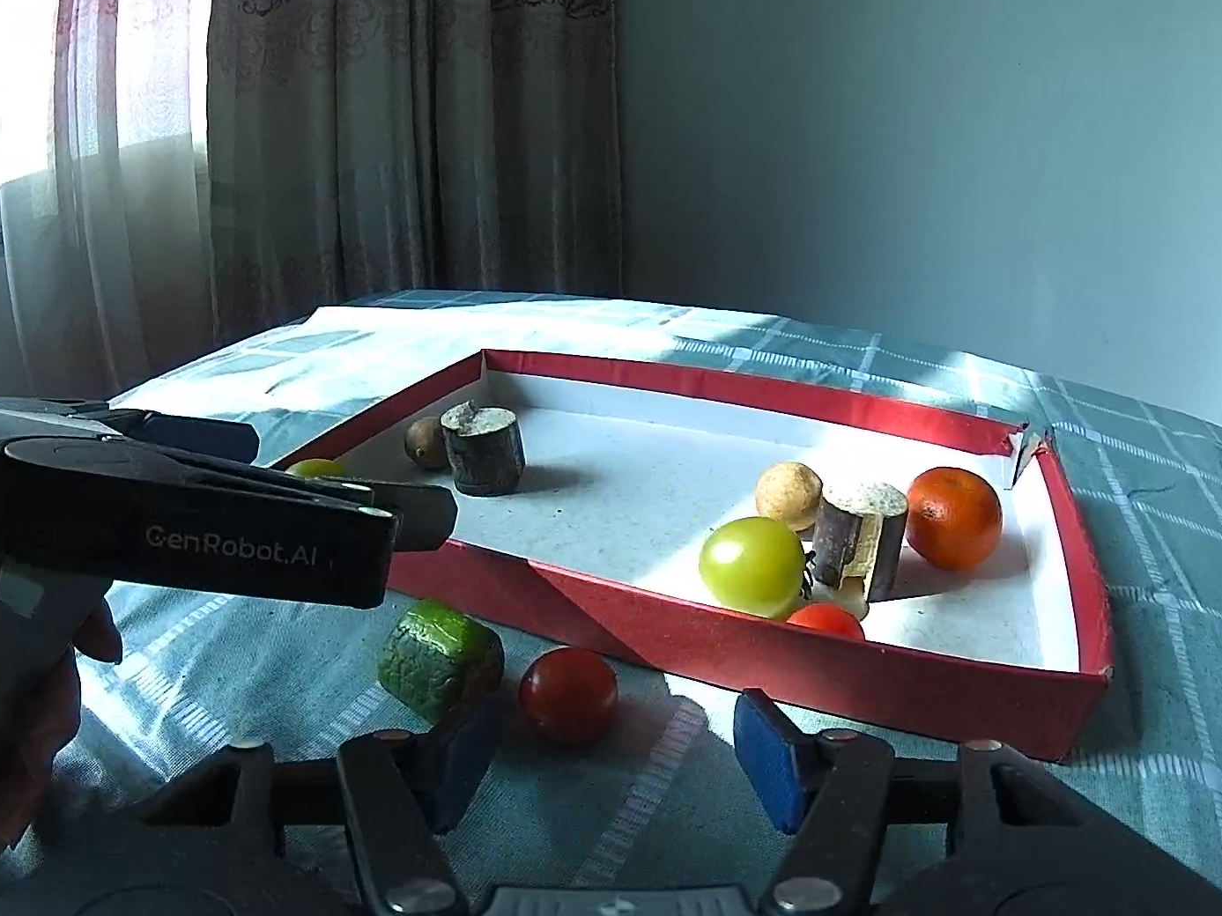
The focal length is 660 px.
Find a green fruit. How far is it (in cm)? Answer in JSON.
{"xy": [752, 568], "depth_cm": 19.9}
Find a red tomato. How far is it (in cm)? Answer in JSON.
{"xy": [570, 694], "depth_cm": 16.9}
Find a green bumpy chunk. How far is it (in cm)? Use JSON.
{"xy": [440, 659], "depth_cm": 17.2}
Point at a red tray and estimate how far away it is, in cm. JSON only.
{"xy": [799, 654], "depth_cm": 17.1}
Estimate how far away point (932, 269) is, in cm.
92.6
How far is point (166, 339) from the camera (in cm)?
76.5
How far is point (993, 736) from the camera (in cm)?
16.1
